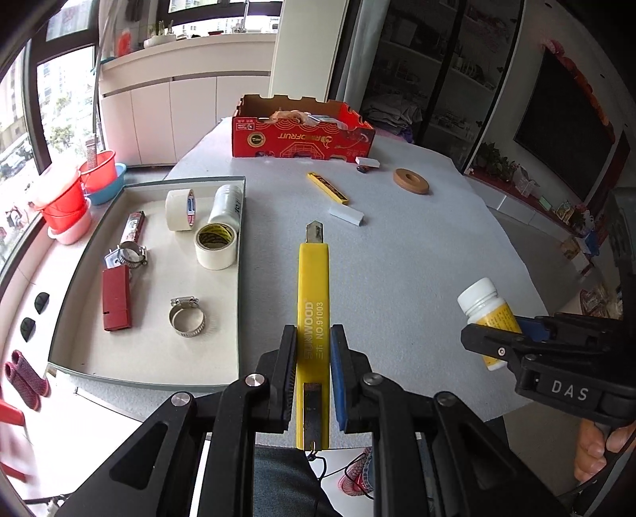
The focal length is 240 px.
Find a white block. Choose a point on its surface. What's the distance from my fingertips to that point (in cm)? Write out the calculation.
Where the fingertips would meet: pixel (311, 335), depth ≈ 13.1 cm
White block: pixel (347, 215), depth ≈ 35.0 cm
Ahead = object depth - fingertip depth = 35.0 - 13.1 = 21.9 cm
Right of the fingertips ≈ 5.2 cm
Down from the fingertips ≈ -11.7 cm
Total distance = √(ahead² + right² + down²) = √(21.9² + 5.2² + (-11.7)²) = 25.4 cm
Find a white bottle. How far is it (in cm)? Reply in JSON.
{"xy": [227, 205], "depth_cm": 27.1}
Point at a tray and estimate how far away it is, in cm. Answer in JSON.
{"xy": [151, 378], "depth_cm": 17.2}
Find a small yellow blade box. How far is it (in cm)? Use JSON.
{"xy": [328, 187], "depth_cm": 39.5}
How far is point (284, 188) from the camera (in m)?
0.387
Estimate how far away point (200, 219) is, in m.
0.305
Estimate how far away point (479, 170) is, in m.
1.536
